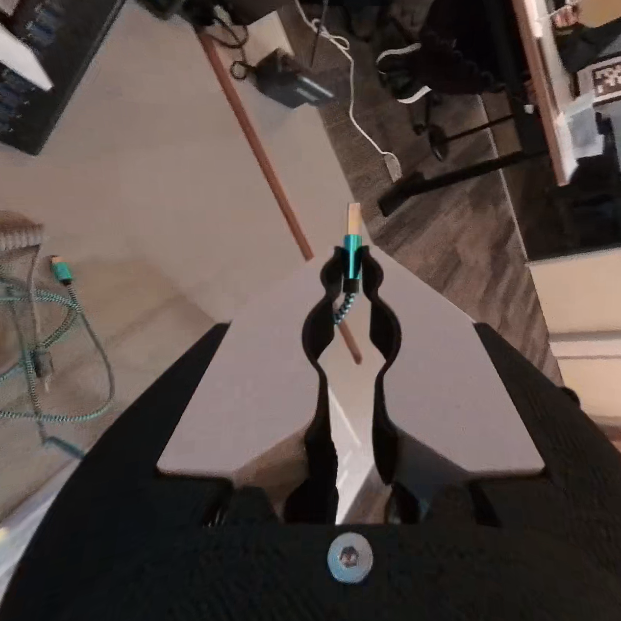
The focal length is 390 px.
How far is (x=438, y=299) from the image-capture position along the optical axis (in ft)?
0.332

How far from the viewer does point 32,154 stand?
358 millimetres

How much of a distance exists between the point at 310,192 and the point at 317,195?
16 mm

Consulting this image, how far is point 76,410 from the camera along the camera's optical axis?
38.9 cm

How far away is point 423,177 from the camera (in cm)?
236.7

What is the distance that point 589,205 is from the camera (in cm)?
324.1

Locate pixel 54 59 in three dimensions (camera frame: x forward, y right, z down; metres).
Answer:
(0.317, -0.194, -0.196)

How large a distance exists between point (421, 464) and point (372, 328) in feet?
0.158

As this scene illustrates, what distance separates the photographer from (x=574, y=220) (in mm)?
3382

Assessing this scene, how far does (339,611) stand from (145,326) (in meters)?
0.424

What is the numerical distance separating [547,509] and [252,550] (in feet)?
0.140

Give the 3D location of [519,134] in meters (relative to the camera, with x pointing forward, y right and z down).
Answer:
(1.406, 0.821, -0.693)

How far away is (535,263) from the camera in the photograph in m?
3.730

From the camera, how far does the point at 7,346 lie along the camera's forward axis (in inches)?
14.10

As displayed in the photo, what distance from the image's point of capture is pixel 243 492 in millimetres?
64

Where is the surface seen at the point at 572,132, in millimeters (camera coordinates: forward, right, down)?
(1516, 1127, -768)

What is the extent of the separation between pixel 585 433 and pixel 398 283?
5.7 cm
